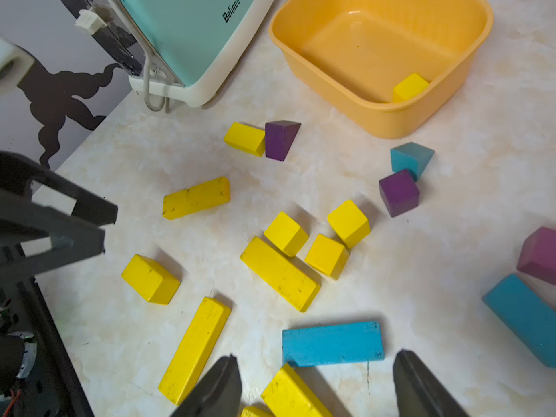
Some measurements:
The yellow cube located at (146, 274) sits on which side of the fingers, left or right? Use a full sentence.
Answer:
The yellow cube located at (146, 274) is positioned to the gripper's left.
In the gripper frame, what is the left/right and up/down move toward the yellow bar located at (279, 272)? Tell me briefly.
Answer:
Shift 4.0 cm to the left and 8.4 cm down.
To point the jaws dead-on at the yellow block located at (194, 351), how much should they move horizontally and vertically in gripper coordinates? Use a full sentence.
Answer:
It's 12.4 cm to the left and 14.6 cm down in the gripper's frame.
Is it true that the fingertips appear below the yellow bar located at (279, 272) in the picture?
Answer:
Yes.
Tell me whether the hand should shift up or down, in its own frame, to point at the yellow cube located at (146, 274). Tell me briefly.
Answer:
The gripper should go down.
